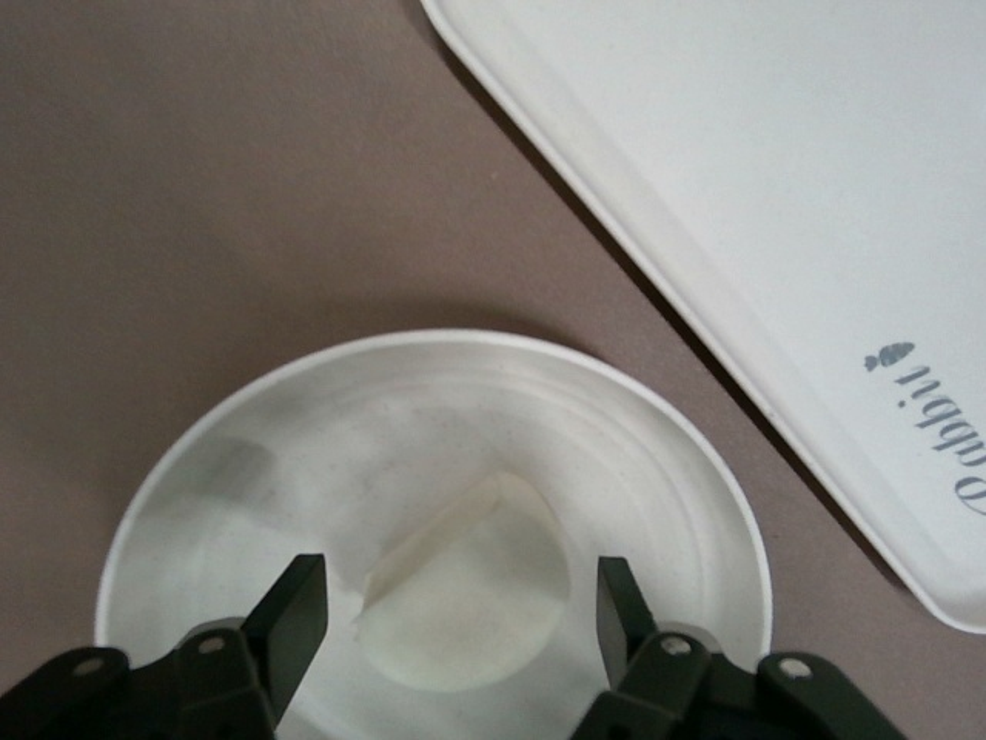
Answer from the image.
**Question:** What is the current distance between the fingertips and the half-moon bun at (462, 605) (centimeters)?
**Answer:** ~3.3 cm

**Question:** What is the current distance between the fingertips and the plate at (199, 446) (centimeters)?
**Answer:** ~8.1 cm

